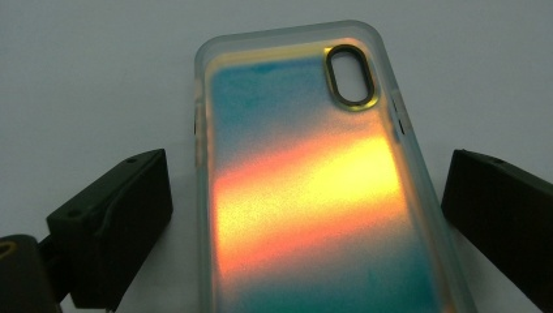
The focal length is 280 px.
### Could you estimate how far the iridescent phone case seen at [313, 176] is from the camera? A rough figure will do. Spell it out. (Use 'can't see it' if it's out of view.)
Ten centimetres.

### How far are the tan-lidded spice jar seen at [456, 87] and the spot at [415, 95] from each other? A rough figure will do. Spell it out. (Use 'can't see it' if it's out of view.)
can't see it

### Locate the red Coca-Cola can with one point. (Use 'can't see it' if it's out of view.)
can't see it

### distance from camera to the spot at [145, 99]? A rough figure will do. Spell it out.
Twelve centimetres.

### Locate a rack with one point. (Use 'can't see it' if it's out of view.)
can't see it

